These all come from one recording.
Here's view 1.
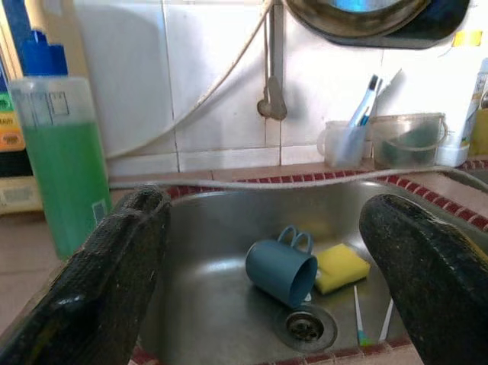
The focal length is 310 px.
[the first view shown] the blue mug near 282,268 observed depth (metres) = 0.440
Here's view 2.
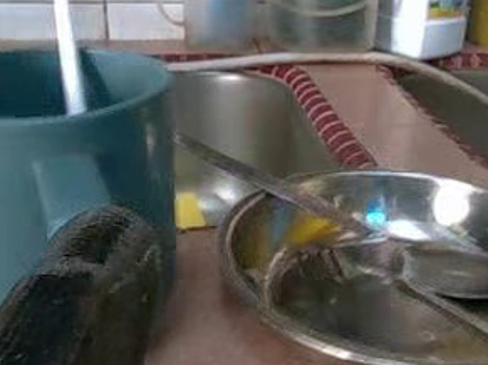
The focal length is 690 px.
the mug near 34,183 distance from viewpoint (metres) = 0.180
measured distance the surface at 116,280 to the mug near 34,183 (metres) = 0.107
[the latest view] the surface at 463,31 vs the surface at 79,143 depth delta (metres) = 0.468
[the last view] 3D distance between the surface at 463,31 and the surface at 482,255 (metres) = 0.420
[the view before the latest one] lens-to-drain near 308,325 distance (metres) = 0.427
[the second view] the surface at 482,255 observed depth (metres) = 0.286
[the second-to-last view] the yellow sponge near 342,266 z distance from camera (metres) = 0.501
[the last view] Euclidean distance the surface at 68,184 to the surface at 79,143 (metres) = 0.012
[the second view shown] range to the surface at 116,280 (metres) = 0.082
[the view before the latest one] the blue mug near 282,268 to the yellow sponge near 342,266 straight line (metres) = 0.124
